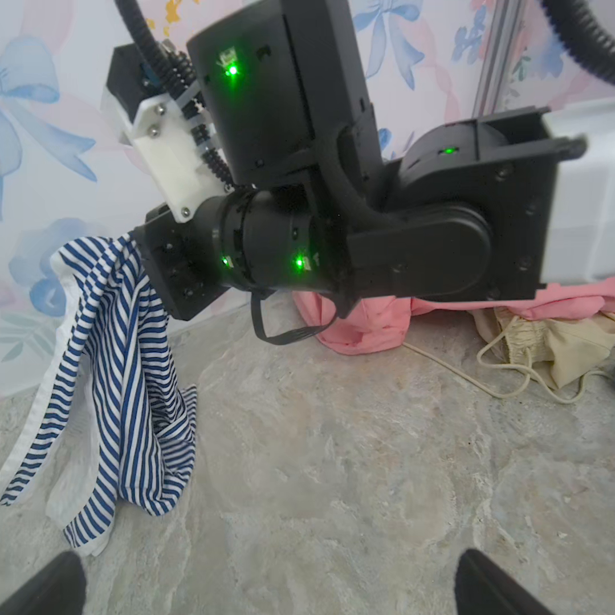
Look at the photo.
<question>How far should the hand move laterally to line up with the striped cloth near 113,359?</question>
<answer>12.9 cm to the left</answer>
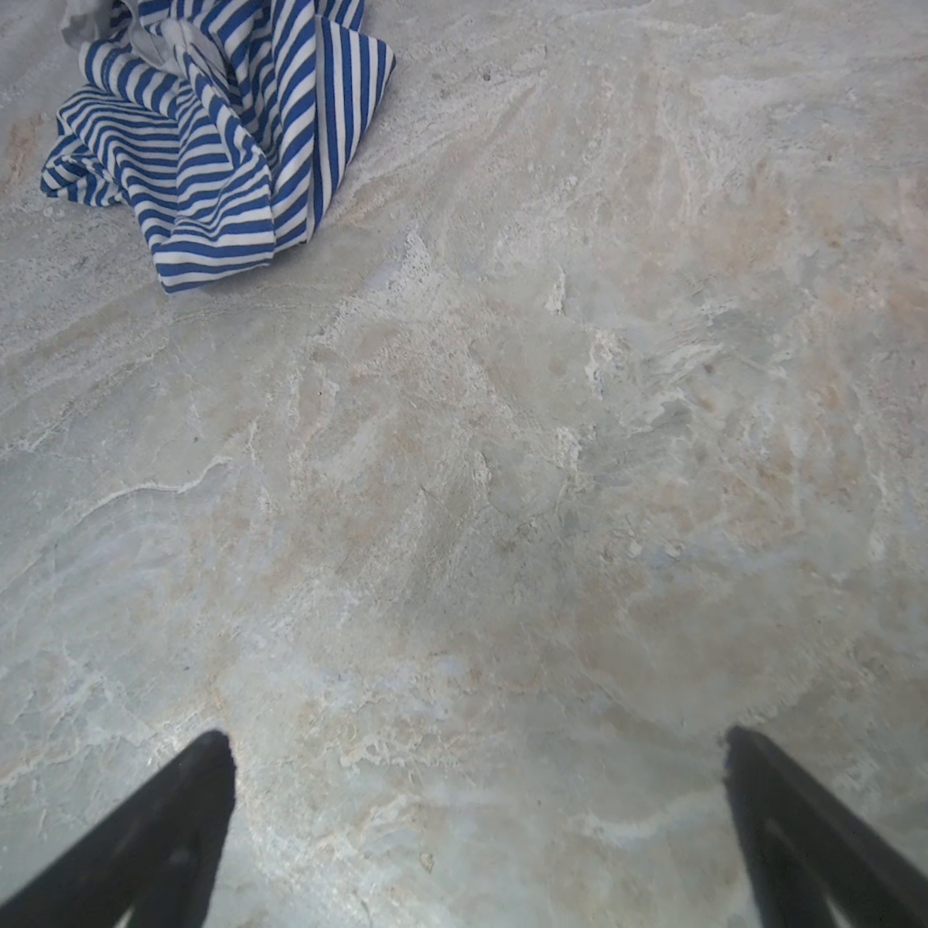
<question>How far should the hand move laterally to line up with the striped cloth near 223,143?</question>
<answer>12.6 cm to the left</answer>
